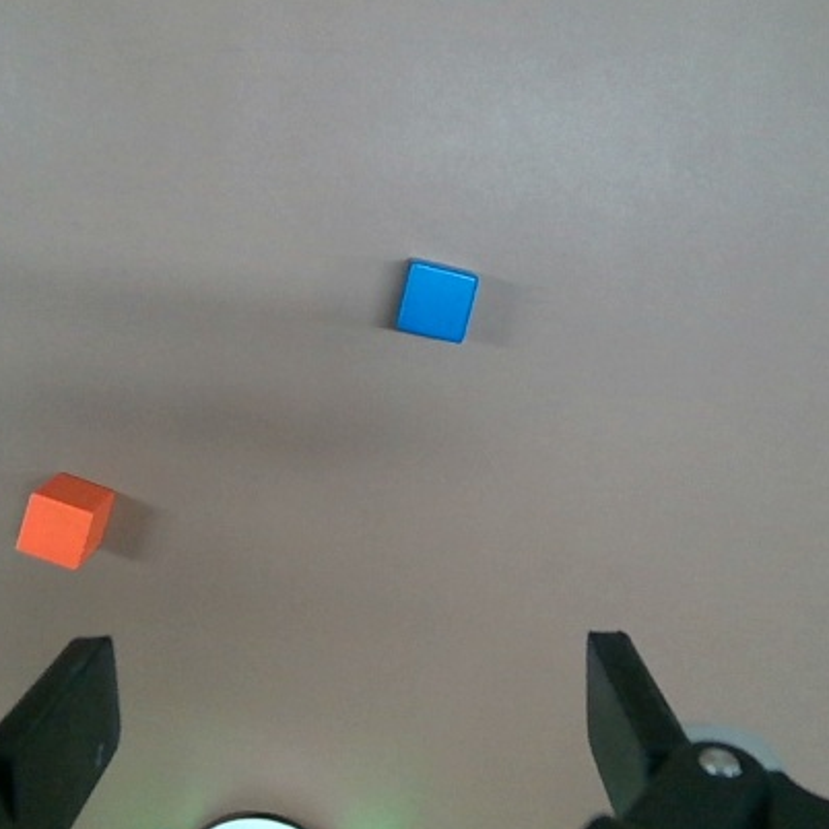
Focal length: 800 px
the blue block real width:
49 mm
measured depth of the orange-red cube:
603 mm
